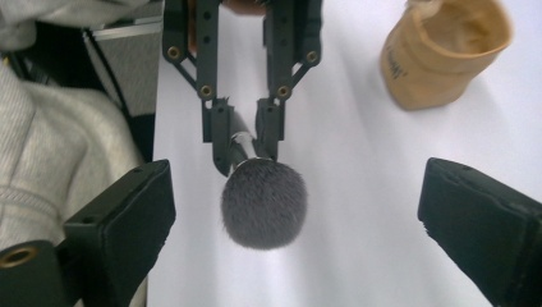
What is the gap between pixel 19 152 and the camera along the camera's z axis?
0.210 metres

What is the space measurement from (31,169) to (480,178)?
10.78 inches

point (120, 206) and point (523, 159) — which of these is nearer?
point (120, 206)

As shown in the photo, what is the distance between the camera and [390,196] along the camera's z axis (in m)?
0.236

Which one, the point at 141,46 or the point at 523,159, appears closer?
the point at 523,159

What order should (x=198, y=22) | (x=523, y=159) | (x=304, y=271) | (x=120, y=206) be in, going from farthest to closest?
(x=523, y=159)
(x=304, y=271)
(x=198, y=22)
(x=120, y=206)

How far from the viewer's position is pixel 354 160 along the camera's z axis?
25.0cm

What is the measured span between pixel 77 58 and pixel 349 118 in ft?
1.209

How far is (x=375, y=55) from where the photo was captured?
295mm

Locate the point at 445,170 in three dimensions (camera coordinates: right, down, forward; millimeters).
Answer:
(52, 5, 82)

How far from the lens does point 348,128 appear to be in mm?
263

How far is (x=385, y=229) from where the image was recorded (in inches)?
8.88

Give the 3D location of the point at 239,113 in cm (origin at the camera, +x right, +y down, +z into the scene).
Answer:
(-3.0, -4.0, 27.4)

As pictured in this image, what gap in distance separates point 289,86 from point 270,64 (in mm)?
15

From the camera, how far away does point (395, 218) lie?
0.229 metres

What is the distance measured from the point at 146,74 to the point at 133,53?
0.432ft

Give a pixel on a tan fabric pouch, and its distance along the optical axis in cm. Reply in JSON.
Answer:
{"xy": [442, 53], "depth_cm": 19.8}

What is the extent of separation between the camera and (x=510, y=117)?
259 millimetres
